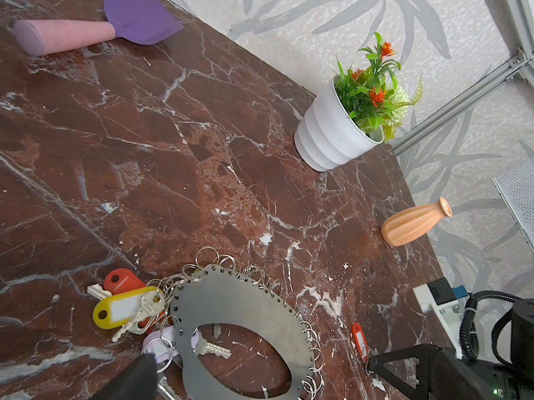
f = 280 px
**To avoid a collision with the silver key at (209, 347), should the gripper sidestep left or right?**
Right

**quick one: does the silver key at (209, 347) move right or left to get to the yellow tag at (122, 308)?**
Left

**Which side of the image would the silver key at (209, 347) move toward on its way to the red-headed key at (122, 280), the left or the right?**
Left

